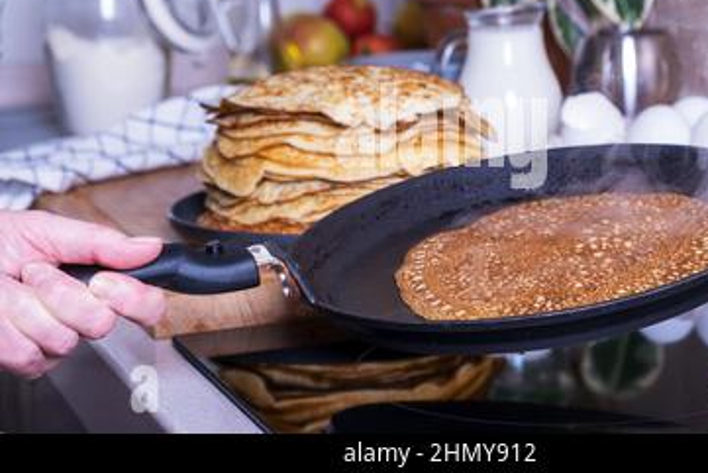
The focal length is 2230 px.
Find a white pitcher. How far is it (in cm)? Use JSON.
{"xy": [508, 75], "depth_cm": 164.9}
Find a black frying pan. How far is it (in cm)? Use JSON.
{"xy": [455, 199], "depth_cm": 134.6}
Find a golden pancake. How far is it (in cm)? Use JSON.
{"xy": [565, 254], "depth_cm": 122.9}
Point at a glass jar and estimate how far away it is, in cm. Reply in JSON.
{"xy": [99, 22], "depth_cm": 197.2}
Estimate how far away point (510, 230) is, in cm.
128.5
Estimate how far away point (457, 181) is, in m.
1.347
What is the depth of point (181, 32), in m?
1.932
